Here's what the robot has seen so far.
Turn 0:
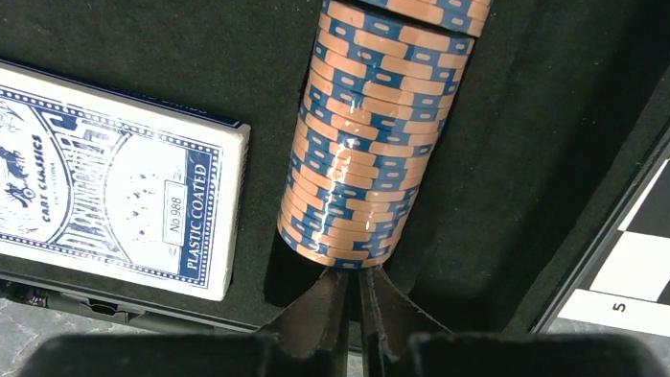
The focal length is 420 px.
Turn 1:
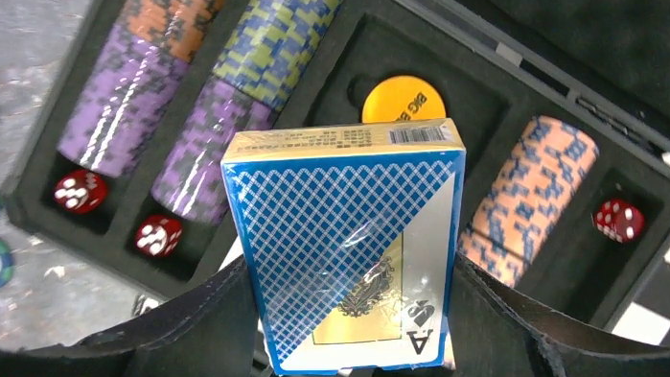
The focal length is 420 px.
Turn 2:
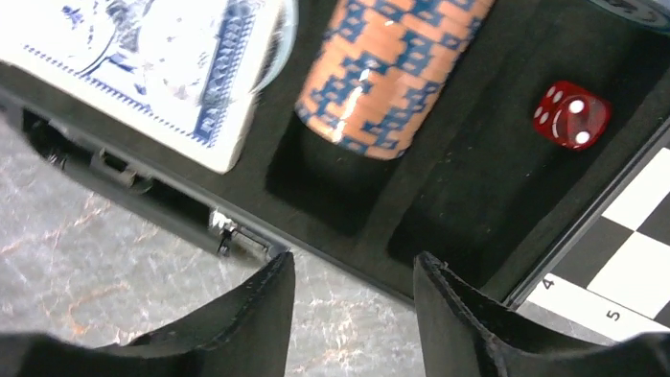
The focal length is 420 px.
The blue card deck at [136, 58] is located 0.099 m from the end effector's fingertips.
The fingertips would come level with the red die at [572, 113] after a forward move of 0.027 m.
